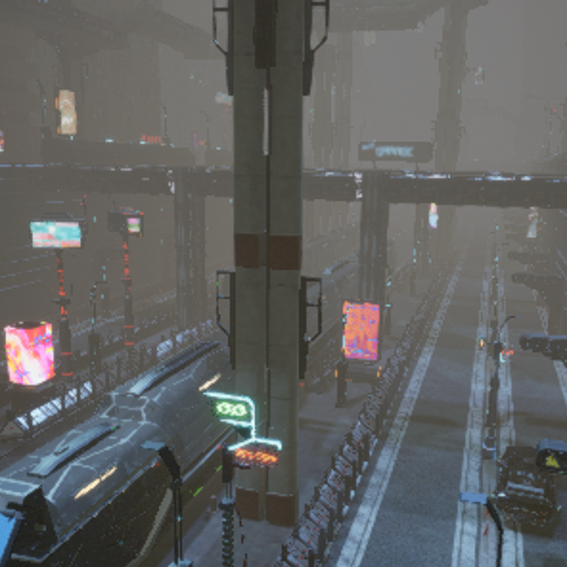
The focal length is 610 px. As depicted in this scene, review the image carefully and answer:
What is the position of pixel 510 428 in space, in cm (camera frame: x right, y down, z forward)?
(1120, 715, 2940)

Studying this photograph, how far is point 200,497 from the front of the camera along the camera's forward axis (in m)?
25.0

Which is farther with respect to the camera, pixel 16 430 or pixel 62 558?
pixel 16 430

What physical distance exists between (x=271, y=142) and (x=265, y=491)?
39.8 feet

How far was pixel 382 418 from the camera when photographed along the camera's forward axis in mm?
29131

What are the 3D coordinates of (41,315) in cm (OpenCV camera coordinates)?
(-1934, 266, 5006)

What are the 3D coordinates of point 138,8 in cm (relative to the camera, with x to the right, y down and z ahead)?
(-1407, -2691, 6206)

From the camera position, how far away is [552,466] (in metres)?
16.4

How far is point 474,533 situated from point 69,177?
38091 millimetres

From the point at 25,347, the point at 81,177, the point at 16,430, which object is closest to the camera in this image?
the point at 16,430

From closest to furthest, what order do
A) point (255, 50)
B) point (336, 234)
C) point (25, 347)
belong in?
point (255, 50), point (25, 347), point (336, 234)

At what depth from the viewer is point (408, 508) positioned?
879 inches

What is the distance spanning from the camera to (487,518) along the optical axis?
20497 millimetres

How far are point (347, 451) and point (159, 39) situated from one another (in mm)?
60899

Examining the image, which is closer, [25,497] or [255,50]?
[25,497]

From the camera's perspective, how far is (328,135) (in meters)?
79.4

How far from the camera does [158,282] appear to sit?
65.3 meters

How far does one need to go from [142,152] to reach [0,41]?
52.3 ft

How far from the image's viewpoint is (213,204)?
7892 cm

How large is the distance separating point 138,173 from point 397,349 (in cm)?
2174

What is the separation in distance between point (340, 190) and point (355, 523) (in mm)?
23316

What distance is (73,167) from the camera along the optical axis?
45.6m

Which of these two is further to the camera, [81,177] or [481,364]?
[81,177]
